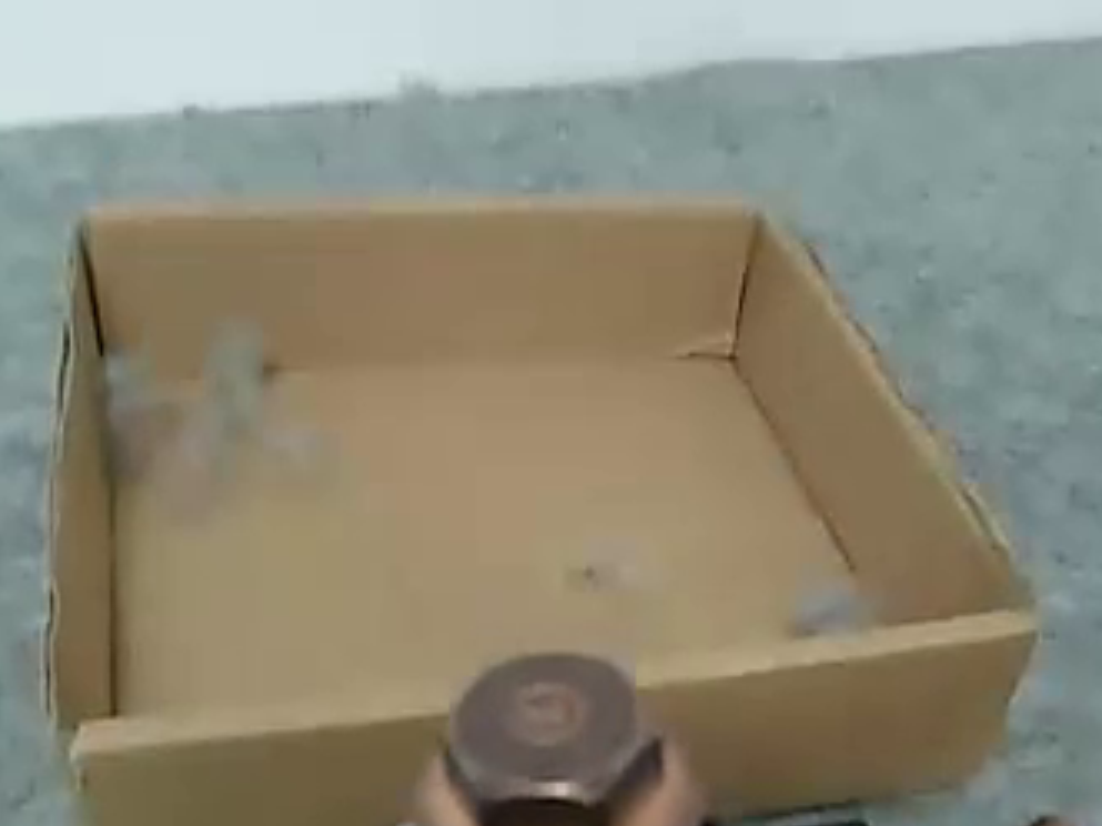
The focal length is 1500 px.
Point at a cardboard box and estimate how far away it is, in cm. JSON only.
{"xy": [610, 427], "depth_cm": 36.9}
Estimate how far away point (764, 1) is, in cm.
54.0
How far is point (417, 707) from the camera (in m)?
0.236
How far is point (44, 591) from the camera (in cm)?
29.0
